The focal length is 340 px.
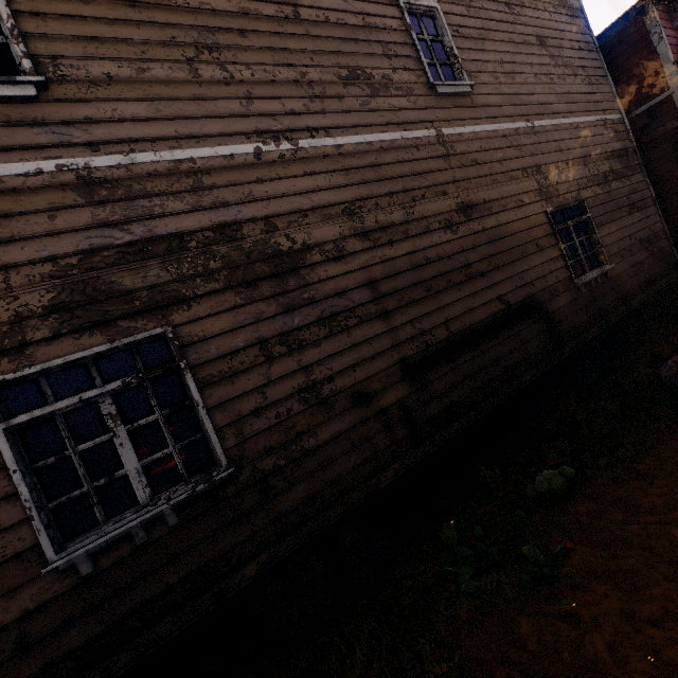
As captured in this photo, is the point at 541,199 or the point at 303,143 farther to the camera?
the point at 541,199

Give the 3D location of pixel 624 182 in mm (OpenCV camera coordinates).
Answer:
(6619, -3623, 7859)

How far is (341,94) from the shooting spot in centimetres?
457

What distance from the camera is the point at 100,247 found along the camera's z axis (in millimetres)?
3068

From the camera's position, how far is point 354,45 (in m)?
4.83

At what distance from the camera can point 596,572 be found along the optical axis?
2.88 meters

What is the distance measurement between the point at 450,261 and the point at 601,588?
3918 millimetres

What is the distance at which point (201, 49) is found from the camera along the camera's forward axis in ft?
12.5

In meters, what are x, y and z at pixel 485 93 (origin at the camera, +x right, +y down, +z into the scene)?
(2.60, -4.35, 6.01)

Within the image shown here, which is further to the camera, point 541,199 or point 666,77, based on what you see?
point 666,77

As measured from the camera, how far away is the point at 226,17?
400 centimetres

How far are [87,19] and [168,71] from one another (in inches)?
30.8

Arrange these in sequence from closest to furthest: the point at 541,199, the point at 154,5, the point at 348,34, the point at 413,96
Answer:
the point at 154,5
the point at 348,34
the point at 413,96
the point at 541,199

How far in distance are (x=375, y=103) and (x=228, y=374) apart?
170 inches

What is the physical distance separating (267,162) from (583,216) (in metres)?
6.35

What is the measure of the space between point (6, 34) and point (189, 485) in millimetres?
4378

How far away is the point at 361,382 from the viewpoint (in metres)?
4.04

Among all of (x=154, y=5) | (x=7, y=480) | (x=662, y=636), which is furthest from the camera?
(x=154, y=5)

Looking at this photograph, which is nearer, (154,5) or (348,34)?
(154,5)

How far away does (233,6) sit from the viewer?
4062 mm

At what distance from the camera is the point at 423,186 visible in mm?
4977

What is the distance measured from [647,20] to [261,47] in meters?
9.73

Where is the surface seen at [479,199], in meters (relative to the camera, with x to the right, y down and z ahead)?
(2.27, -2.25, 5.48)
